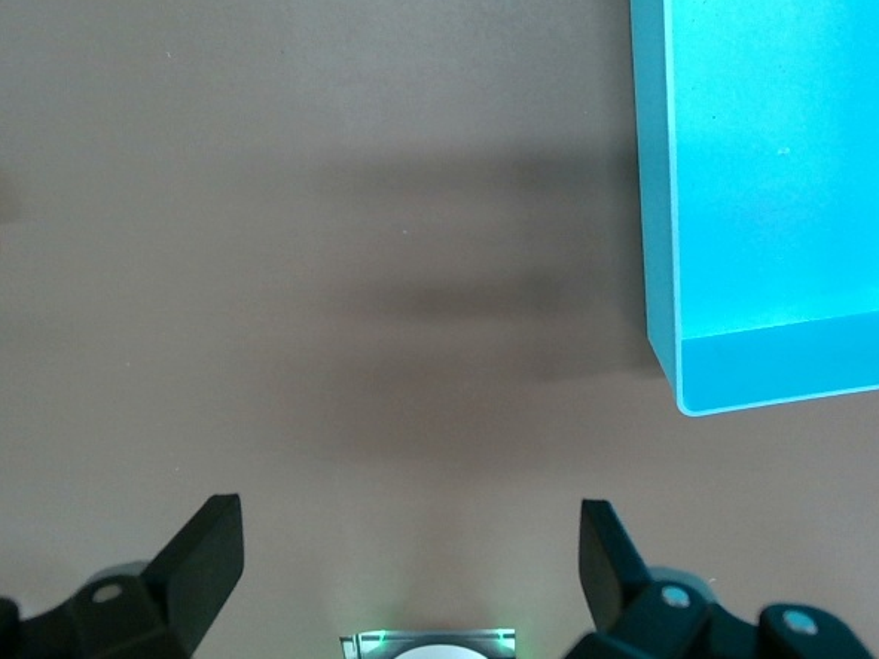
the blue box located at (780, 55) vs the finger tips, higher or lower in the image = higher
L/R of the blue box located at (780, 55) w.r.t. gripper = right
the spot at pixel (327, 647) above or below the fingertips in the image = below
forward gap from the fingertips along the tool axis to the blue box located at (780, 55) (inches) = 11.3
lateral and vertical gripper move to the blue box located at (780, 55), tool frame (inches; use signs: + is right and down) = 10.1, -8.4
